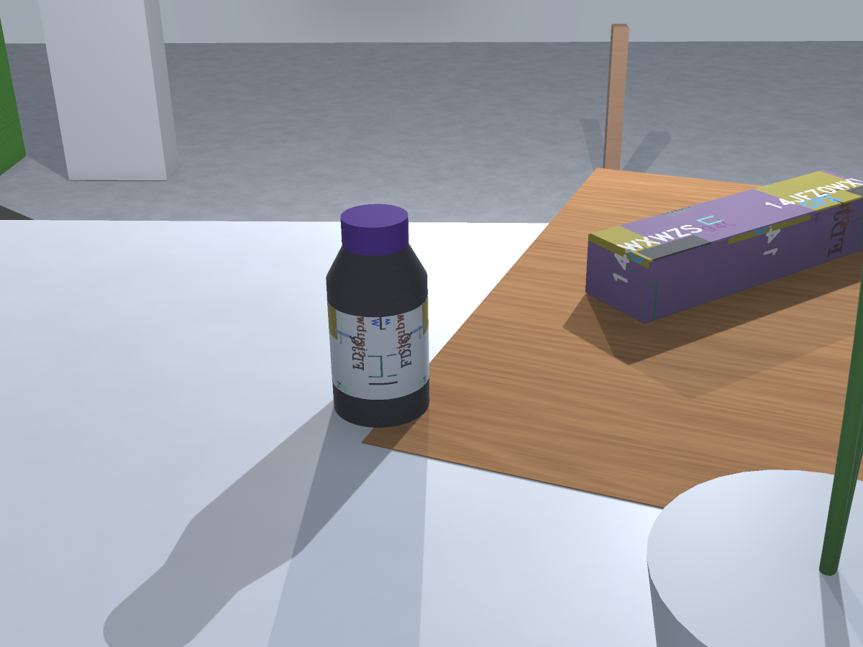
From where the picture was taken, the bottle at (x=378, y=320) is about 46.5 centimeters away.
The distance separating the box at (x=724, y=245) and the bottle at (x=378, y=320) is roughly 23.3 centimeters.
The straight-line distance between point (x=580, y=405) and point (x=413, y=403) is 8.1 centimeters.
Comparing point (x=580, y=405) with the box at (x=724, y=245), the nearer to the camera is point (x=580, y=405).
